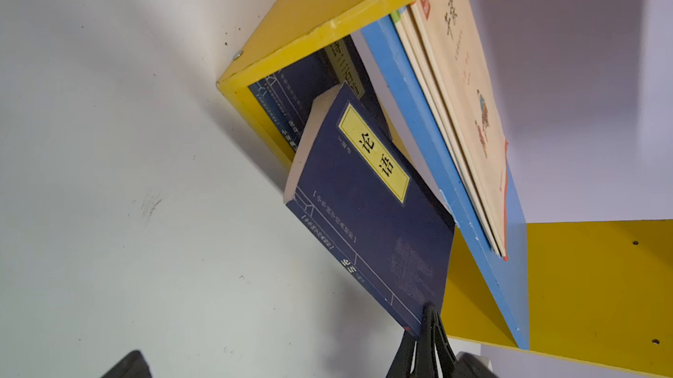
### Along the approach vector, what's the offset from the TCP to the navy book at x=356, y=192? (Unit: inches) Tell me briefly.
About 5.9 inches.

### What lateral offset separates the navy book at x=356, y=192 from the gripper's fingertips? (Unit: inches) Tell me briefly.
Looks like 1.6 inches to the right.

